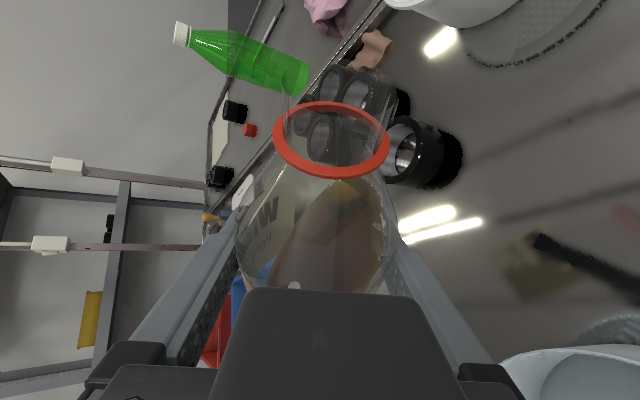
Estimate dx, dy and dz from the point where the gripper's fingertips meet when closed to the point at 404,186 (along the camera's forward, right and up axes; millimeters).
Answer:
(115, 90, 28)

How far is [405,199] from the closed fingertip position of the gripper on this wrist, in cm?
16.2

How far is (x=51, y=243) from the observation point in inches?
33.62

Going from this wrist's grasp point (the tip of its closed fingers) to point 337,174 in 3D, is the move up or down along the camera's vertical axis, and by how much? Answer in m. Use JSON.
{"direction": "up", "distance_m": 0.021}

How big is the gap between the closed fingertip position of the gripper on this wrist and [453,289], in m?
0.156

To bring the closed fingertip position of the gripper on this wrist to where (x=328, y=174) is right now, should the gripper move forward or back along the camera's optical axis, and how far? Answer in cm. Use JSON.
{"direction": "back", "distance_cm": 9.4}

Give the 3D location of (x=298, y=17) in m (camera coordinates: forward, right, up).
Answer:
(0.587, -0.045, 0.385)

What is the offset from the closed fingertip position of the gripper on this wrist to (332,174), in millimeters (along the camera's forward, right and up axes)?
(-94, 7, 21)

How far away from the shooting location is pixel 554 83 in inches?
7.77

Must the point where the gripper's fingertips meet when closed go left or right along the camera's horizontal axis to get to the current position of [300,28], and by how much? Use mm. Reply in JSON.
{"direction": "left", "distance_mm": 36}

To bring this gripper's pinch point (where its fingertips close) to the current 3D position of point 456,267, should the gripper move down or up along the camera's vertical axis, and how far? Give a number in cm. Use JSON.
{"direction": "down", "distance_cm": 4.5}

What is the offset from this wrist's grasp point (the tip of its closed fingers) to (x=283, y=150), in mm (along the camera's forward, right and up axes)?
(-90, -6, 28)

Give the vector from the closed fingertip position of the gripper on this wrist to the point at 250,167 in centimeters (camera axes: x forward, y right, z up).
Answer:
(55.6, -17.7, 9.9)

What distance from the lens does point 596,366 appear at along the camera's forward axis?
164 mm

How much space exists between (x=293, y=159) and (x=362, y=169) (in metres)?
0.019

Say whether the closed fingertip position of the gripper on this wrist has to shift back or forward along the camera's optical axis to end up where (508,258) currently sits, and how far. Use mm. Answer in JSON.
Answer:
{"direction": "forward", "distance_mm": 42}

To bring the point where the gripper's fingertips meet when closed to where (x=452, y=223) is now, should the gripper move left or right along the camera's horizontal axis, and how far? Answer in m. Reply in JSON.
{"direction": "right", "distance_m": 0.123}

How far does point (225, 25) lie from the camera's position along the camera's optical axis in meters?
2.565

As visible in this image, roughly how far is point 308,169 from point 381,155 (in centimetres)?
2.2

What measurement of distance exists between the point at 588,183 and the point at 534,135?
4.8 cm
